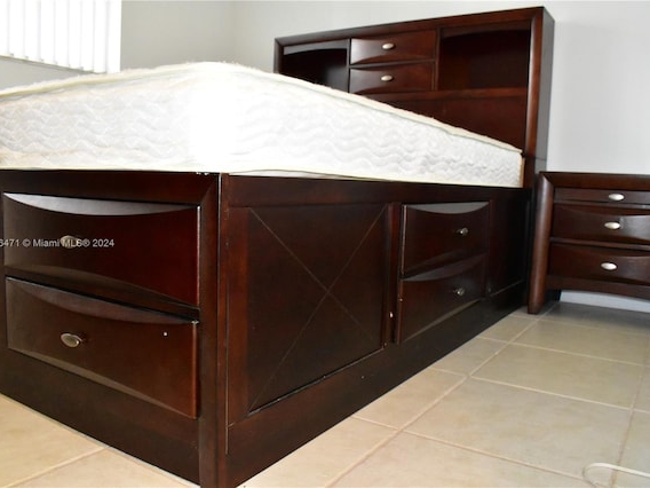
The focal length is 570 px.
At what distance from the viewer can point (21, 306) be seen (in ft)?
4.25

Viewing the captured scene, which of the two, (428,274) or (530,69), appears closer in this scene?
(428,274)

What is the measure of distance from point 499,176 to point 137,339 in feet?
5.56

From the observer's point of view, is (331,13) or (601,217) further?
(331,13)

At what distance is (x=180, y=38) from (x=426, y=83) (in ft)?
5.33

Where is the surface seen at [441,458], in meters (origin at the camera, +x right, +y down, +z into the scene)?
(0.23, 0.43, 1.14)

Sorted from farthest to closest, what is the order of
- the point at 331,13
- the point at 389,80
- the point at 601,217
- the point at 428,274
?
the point at 331,13 → the point at 389,80 → the point at 601,217 → the point at 428,274

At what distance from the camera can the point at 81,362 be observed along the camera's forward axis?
3.81 ft

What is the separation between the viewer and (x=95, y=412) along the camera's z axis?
1.18m

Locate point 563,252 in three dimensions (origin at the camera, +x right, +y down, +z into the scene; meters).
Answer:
(1.02, 0.04, 2.44)

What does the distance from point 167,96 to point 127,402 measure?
1.90ft

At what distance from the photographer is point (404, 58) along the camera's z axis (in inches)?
116

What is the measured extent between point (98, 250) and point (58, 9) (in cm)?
216

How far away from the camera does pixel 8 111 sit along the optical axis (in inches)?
51.9

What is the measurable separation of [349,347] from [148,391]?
0.46 meters

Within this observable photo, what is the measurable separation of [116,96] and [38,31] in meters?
2.01

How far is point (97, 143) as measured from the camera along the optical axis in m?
1.12

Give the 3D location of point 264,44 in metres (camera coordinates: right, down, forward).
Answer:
(-0.40, -1.34, 3.85)

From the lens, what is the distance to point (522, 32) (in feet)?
9.59

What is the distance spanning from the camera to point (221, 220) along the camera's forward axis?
0.94m

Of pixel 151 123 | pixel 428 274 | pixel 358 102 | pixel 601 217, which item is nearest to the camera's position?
pixel 151 123

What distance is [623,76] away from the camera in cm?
265

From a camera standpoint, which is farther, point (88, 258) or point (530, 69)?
point (530, 69)
